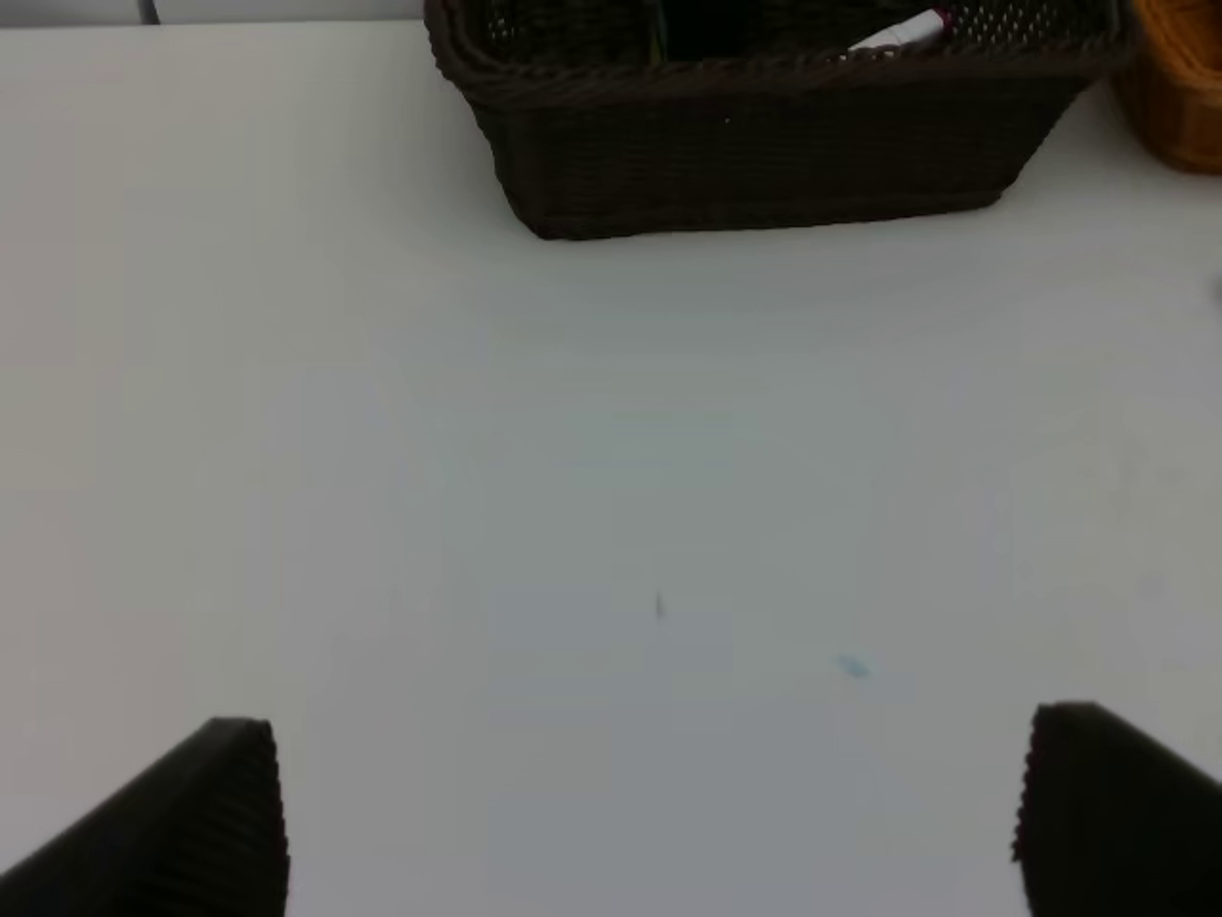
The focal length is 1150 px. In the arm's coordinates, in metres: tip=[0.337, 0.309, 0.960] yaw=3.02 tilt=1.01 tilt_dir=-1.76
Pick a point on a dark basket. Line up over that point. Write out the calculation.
Dark basket: pixel (764, 132)
Going straight down, the gripper lands: below the image
Error right in the image ≈ 0.081 m
Error up in the image ≈ 0.342 m
Image right, in the arm's axes = (cos(yaw), sin(yaw)) = (cos(3.02), sin(3.02)) = (-0.993, 0.121)
Image up, in the arm's axes = (-sin(yaw), cos(yaw)) = (-0.121, -0.993)
Move = error right × image right + error up × image up = 0.081 × (-0.993, 0.121) + 0.342 × (-0.121, -0.993) = (-0.122, -0.330) m
Target = tip + move = (0.337, 0.309) + (-0.122, -0.330) = (0.215, -0.021) m
Distance to move = √((-0.122)² + (-0.330)²) = 0.352 m
Lined up to begin with (within 0.02 m)? 0.352 ≥ 0.02, so no
